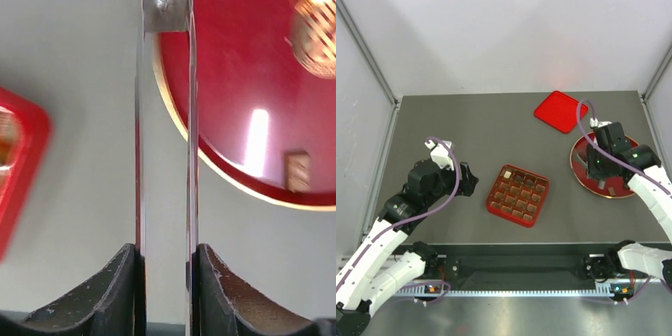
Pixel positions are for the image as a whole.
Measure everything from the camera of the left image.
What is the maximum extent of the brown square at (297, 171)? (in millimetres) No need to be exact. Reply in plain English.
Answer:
I'd put the brown square at (297, 171) at 36 mm.
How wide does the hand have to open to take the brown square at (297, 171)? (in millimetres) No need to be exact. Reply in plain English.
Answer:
Somewhere near 21 mm.
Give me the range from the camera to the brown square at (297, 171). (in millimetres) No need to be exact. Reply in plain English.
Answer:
The camera is 298 mm from the brown square at (297, 171).
